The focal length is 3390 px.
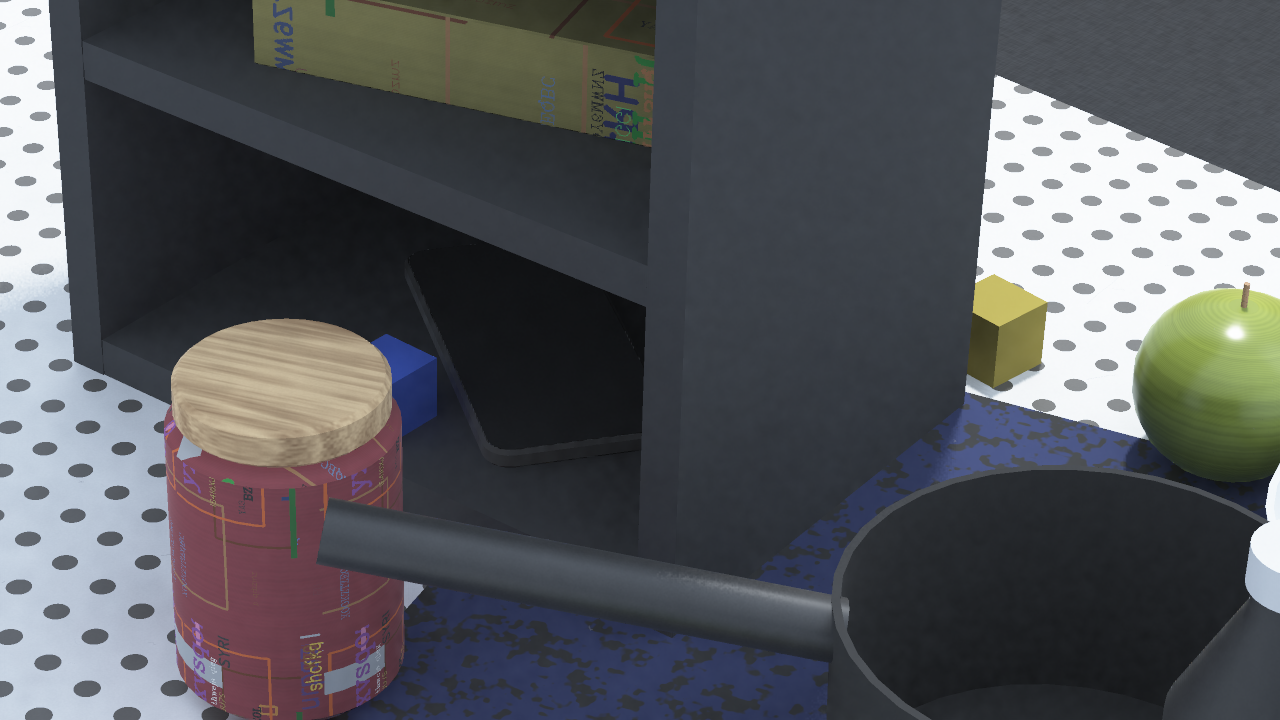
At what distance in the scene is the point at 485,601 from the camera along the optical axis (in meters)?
1.256

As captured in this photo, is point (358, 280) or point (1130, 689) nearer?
point (1130, 689)

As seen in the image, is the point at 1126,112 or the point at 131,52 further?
the point at 1126,112

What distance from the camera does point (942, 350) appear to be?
134.6 centimetres

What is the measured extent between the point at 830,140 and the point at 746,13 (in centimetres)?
9.3

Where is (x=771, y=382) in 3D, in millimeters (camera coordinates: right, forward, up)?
(48, 1235, -8)

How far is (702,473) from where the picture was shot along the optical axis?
3.989 ft

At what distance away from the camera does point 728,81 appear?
1.136 m

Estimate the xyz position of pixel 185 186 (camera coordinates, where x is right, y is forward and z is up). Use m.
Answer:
(-0.185, 1.382, 0.071)

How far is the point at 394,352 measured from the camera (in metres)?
1.319

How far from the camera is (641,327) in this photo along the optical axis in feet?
4.565

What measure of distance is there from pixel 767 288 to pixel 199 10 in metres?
0.271

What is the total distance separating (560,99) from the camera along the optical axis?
1.243 m

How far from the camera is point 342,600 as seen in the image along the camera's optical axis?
1162mm

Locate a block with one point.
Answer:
(1004, 331)

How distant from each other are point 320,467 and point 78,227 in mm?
260

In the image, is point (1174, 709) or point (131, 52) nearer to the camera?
point (1174, 709)

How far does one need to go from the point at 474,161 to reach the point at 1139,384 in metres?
0.283
